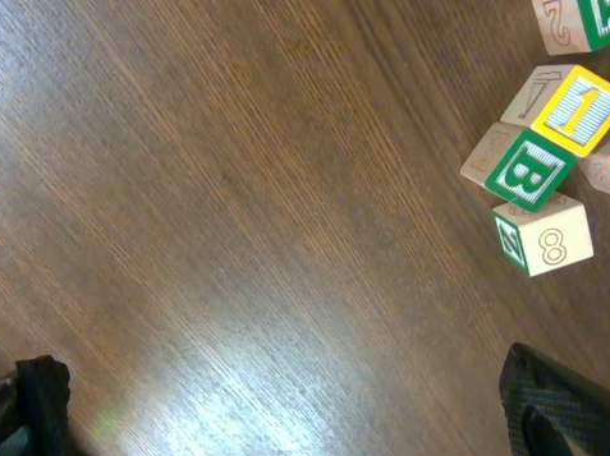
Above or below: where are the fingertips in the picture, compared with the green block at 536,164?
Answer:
Below.
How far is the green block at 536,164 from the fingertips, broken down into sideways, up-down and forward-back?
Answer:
Right 4.7 inches, up 0.7 inches and forward 4.3 inches.
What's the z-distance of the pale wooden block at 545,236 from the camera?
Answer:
7.7 inches.
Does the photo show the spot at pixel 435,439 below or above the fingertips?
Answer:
Below.
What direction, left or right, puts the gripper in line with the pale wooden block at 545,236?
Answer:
Right.
